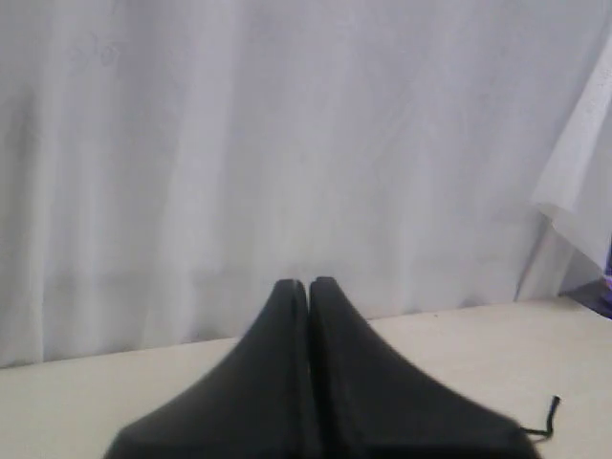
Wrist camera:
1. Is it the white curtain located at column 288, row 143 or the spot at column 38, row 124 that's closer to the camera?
The spot at column 38, row 124
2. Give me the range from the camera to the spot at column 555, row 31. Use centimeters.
83.1 cm
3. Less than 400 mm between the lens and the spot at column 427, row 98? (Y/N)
N
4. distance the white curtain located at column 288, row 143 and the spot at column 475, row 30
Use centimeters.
35.9 cm
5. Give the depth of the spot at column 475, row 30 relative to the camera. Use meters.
0.759 m
